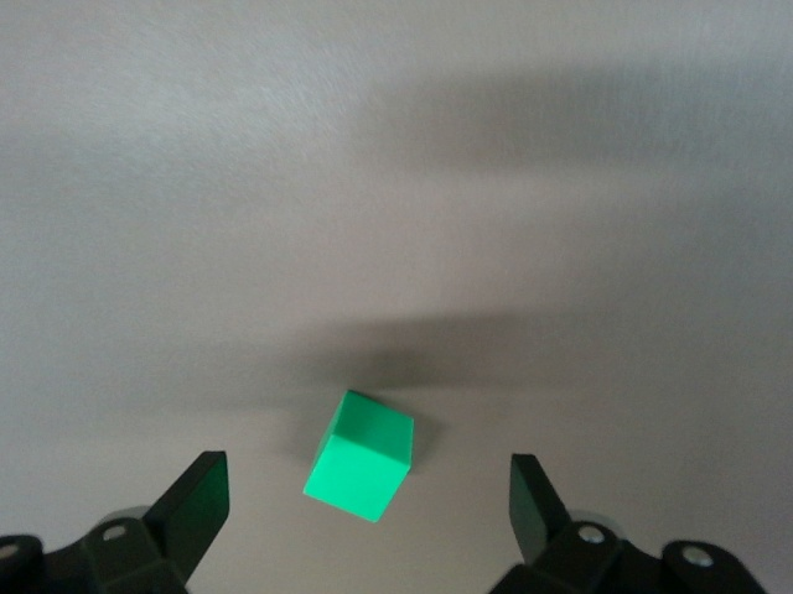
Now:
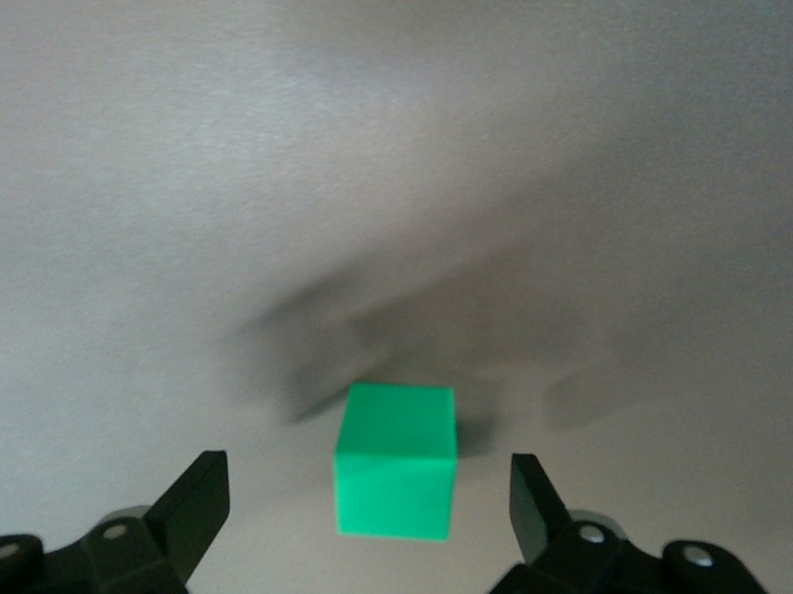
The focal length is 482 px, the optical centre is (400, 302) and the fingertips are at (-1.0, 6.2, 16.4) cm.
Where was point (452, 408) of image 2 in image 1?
[412, 430]
